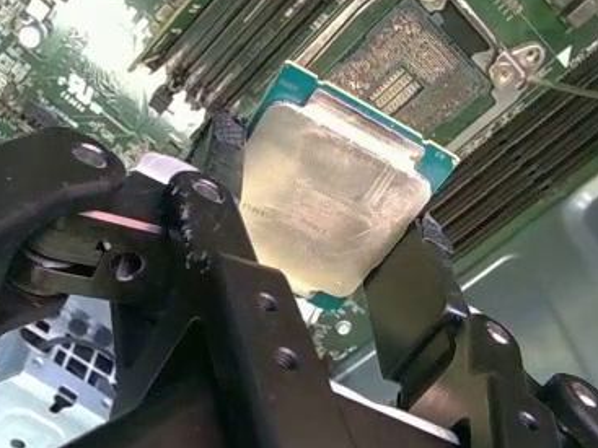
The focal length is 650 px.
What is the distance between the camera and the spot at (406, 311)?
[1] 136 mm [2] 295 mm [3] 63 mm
1

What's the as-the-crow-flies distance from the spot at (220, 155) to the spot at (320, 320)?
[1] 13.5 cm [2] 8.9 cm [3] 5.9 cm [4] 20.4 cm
4

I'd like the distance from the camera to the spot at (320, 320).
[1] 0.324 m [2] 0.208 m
1

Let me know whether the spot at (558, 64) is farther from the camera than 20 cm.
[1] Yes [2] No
1

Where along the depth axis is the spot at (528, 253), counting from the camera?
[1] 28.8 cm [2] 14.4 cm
1

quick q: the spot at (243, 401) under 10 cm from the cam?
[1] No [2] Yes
2

